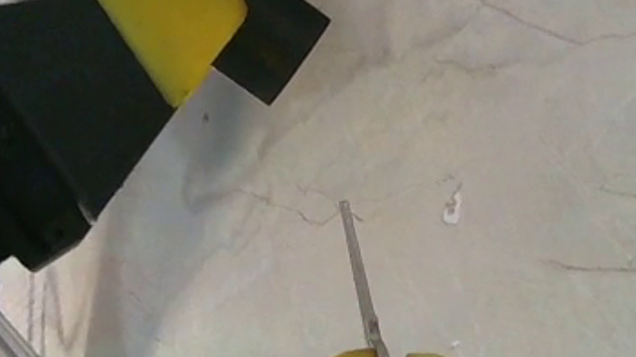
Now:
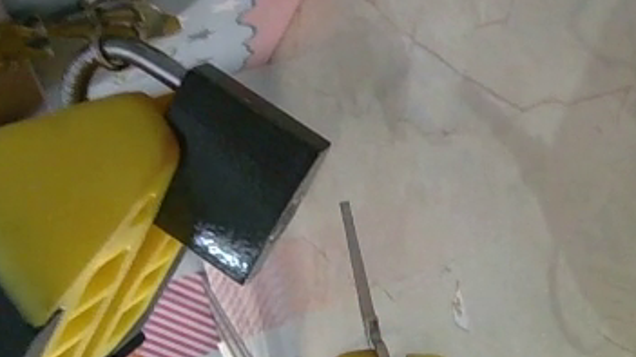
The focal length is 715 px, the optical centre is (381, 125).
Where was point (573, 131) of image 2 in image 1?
[621, 55]
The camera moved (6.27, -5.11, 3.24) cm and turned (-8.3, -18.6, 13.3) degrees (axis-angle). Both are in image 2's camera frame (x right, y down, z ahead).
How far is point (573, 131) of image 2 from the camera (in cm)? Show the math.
Same point in image 1: (621, 55)
Lens distortion: small
With the camera's turn undone = (621, 55) rotated by (8.3, 18.6, -13.3) degrees = (892, -173)
Shift in x = 892 - 573 = 319 px
Pixels from centre = 892 - 381 = 511 px
Depth = (focal length * move right - pixels from centre * move ahead) / shift = (715 * 6.27 - 511 * 3.24) / 319 = (4483.05 - 1655.64) / 319 = 2827.41 / 319 = 8.9 cm
